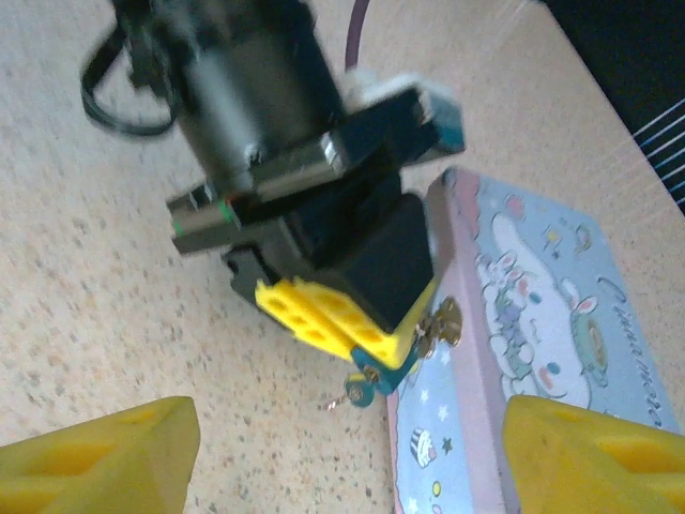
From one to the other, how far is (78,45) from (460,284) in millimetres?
272

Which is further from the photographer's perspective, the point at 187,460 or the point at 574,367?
the point at 574,367

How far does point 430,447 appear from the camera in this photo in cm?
18.8

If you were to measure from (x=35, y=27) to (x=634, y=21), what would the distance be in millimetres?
696

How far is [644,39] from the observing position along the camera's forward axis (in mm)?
562

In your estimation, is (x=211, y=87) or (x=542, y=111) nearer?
(x=211, y=87)

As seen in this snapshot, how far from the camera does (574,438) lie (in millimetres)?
69

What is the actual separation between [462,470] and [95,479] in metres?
0.148

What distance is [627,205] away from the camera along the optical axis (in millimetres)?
463

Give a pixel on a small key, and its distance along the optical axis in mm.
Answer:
(355, 393), 170 mm

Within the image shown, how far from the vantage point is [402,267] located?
0.499 feet

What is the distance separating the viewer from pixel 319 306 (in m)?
0.153

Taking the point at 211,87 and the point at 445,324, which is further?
the point at 445,324

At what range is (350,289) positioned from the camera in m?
0.133

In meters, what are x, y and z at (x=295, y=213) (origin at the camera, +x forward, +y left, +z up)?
(0.124, 0.014, 0.014)

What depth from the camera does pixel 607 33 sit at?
0.603m

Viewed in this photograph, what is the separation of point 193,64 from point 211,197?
43 millimetres

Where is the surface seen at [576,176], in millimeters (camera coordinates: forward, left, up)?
(446, -249, 91)
